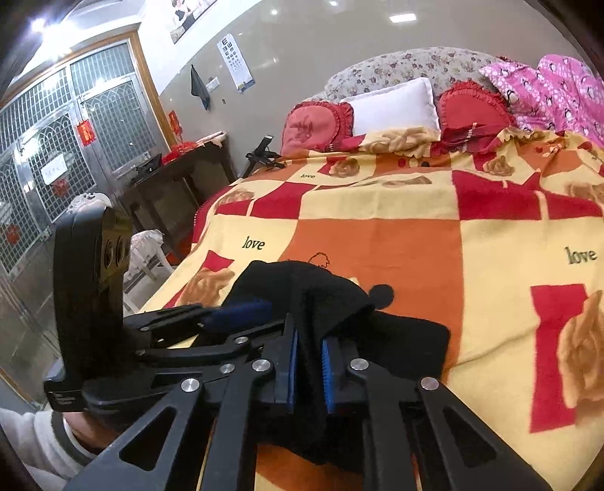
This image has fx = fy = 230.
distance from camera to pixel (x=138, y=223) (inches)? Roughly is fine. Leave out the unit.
75
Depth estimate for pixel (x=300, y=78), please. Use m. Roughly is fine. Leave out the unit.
1.10
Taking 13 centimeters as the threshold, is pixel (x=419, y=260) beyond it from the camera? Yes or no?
yes
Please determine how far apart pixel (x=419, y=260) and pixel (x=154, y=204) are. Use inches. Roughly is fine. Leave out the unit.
73
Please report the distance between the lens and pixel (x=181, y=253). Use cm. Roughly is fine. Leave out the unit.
180
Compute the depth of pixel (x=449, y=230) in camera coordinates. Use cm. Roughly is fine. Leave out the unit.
24
